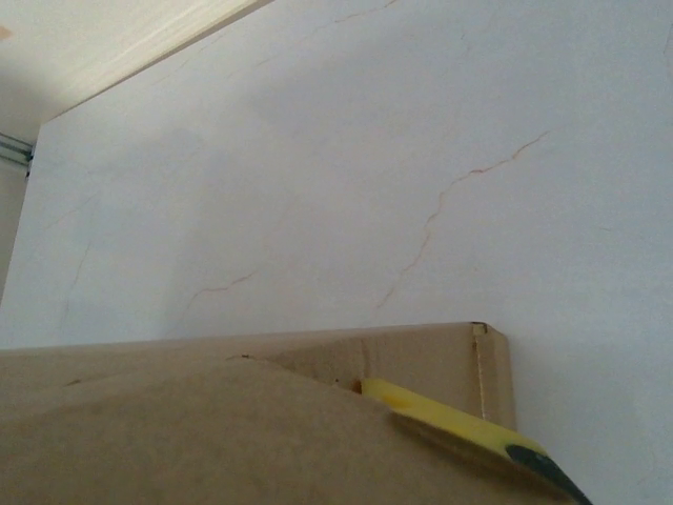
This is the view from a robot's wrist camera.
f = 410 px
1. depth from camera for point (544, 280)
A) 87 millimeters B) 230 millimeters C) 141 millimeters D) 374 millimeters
B
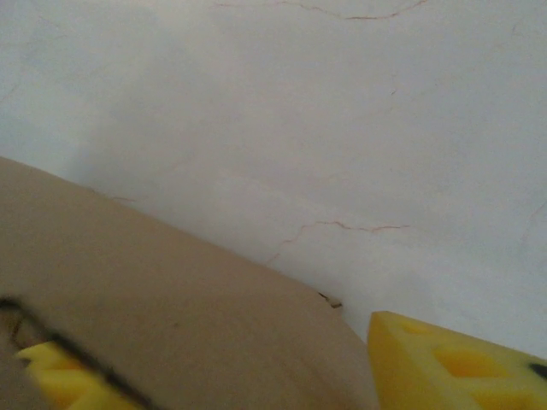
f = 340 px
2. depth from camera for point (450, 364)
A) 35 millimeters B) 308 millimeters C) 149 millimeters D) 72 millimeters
D
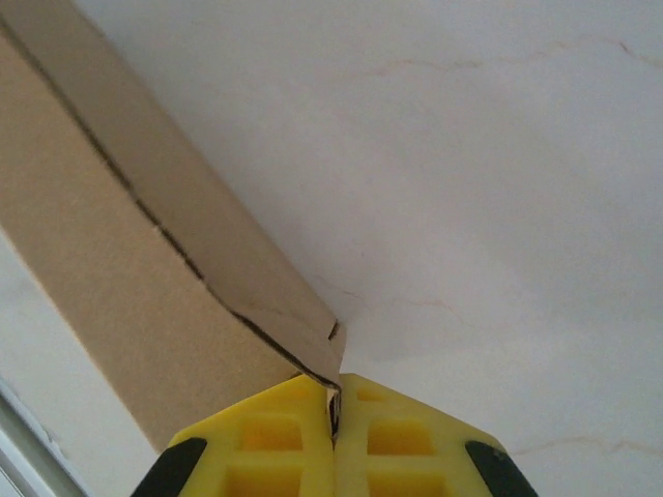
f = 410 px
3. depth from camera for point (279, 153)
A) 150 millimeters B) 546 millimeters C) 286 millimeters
C
